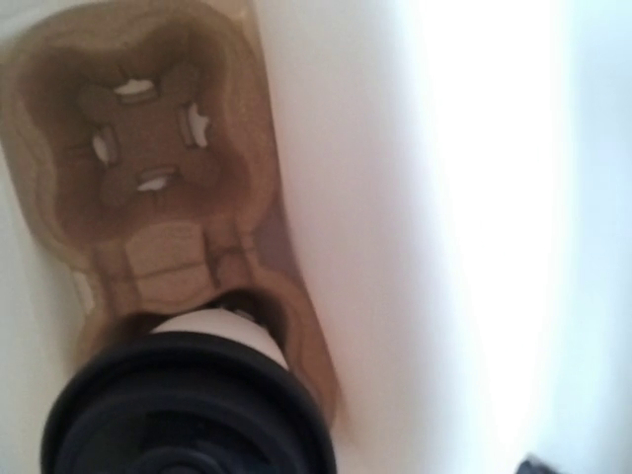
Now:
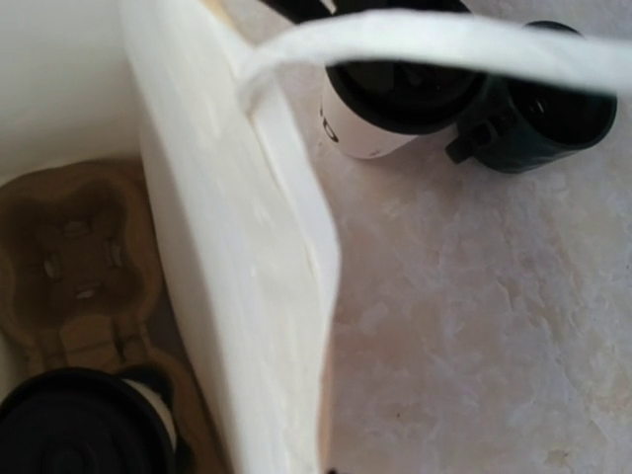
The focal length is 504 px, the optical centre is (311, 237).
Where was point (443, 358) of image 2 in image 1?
out of view
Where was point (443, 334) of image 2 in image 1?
out of view
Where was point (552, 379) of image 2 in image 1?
out of view
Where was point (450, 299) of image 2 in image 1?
out of view
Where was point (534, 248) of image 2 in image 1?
out of view
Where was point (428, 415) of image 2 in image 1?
out of view
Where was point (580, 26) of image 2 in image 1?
out of view
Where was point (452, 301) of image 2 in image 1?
out of view
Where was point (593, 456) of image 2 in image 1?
out of view
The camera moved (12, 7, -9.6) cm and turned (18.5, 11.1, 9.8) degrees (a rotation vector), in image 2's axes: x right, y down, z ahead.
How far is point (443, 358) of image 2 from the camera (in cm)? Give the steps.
Match in image 1: out of view, so can't triangulate
Depth ≈ 34.9 cm
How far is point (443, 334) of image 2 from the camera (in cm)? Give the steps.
Match in image 1: out of view, so can't triangulate
Depth ≈ 35.1 cm
